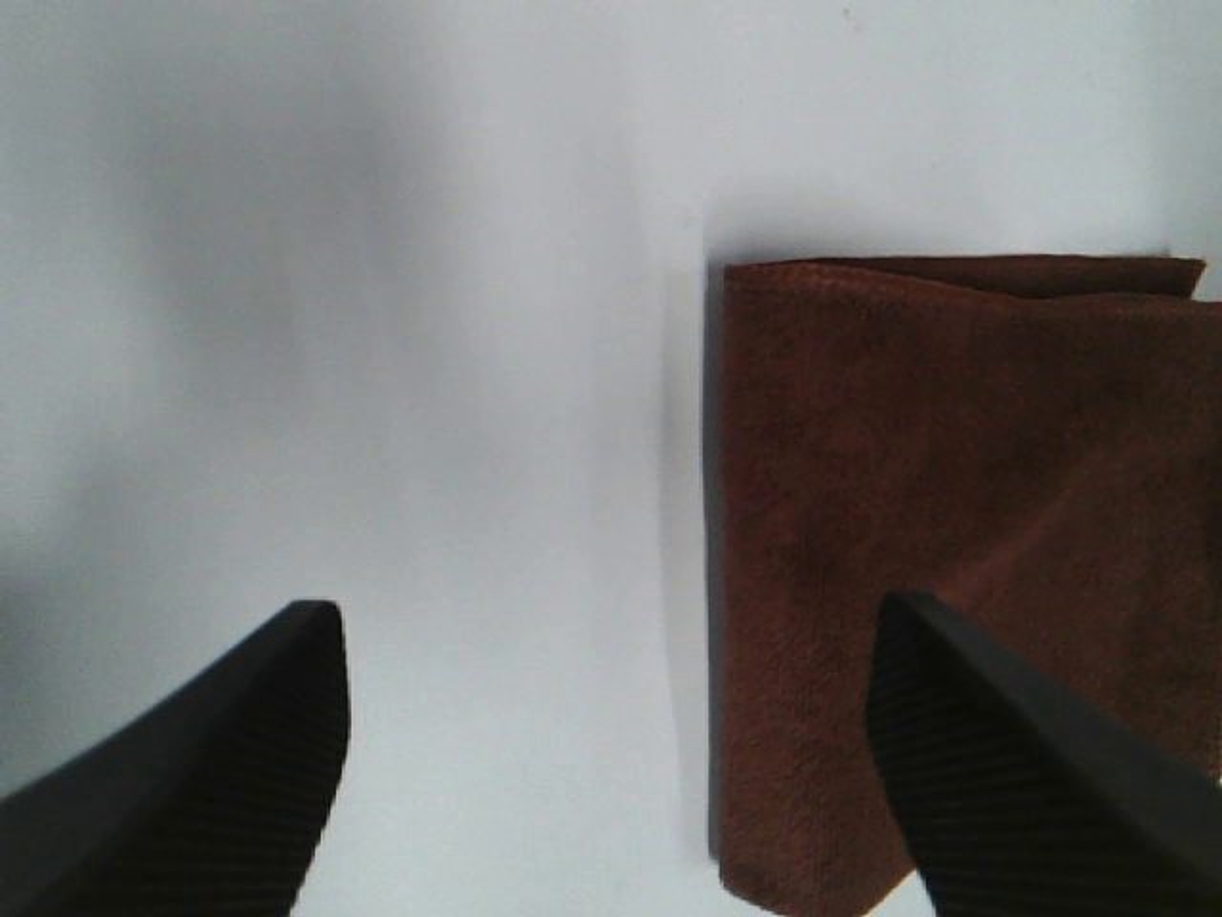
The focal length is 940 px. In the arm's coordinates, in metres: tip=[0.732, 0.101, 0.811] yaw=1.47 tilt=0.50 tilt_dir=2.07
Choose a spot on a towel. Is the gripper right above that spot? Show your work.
Towel: at (986, 434)
Where the gripper would land: (431, 530)
Error right in the picture ≈ 0.147 m
Error up in the picture ≈ 0.018 m
Picture right, in the arm's axes = (cos(yaw), sin(yaw)) = (cos(1.47), sin(1.47)) = (0.101, 0.995)
Picture up, in the arm's axes = (-sin(yaw), cos(yaw)) = (-0.995, 0.101)
Move = error right × picture right + error up × picture up = 0.147 × (0.101, 0.995) + 0.018 × (-0.995, 0.101) = (-0.003, 0.148) m
New position = tip + move = (0.732, 0.101) + (-0.003, 0.148) = (0.729, 0.249) m
Distance to move = √((-0.003)² + 0.148²) = 0.148 m
Lined up (within 0.02 m)? 0.148 ≥ 0.02, so no
